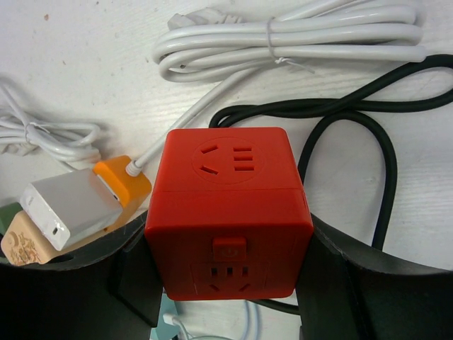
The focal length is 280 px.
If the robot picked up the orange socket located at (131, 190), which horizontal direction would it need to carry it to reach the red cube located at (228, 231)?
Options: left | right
right
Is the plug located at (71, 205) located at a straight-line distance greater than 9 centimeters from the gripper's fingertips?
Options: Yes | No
Yes
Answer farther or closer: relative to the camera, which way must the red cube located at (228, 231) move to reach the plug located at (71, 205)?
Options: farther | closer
farther
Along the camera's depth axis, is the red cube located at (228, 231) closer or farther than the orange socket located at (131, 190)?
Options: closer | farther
closer
